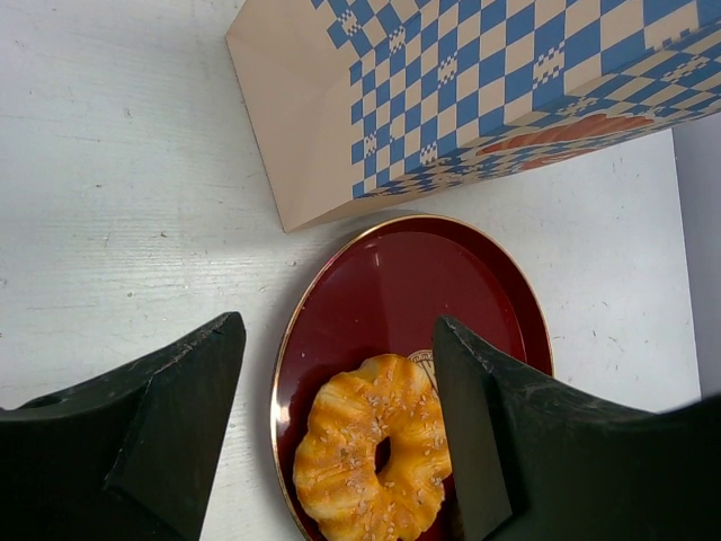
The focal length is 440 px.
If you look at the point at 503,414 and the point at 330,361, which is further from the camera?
the point at 330,361

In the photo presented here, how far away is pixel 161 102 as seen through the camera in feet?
0.965

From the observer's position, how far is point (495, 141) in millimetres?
179

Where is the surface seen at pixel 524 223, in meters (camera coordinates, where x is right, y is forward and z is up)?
(0.190, 0.484, 0.056)

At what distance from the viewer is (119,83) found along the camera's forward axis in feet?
0.923

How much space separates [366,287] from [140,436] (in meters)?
0.292

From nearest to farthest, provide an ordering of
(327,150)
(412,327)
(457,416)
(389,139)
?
(457,416), (389,139), (327,150), (412,327)

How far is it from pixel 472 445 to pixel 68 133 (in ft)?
0.940

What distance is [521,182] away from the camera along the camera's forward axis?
0.486 metres

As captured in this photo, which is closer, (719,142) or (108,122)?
(108,122)

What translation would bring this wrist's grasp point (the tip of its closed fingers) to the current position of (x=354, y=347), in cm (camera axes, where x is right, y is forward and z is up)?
(0.7, 20.4, -4.2)

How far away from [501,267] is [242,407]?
0.275 meters

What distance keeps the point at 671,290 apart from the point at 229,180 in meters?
0.663

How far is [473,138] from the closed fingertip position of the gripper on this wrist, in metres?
0.090

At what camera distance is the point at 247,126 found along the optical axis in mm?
324

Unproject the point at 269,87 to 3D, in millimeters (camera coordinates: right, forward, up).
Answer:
(-54, 289, 123)

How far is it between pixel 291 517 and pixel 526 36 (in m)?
0.326

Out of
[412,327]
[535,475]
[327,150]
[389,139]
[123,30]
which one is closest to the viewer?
[535,475]

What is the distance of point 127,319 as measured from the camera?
275 millimetres

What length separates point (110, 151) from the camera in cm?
27.6

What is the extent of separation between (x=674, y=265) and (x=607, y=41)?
2.229 ft

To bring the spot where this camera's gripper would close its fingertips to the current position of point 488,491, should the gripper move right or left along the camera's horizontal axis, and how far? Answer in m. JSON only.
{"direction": "right", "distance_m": 0.033}

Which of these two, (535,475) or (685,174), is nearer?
(535,475)

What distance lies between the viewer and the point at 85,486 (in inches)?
2.49

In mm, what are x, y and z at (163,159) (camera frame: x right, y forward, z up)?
(-125, 292, 76)

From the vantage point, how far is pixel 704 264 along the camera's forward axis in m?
0.691

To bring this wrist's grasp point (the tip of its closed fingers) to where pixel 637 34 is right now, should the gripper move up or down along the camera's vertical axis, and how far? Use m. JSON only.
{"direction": "up", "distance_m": 0.082}
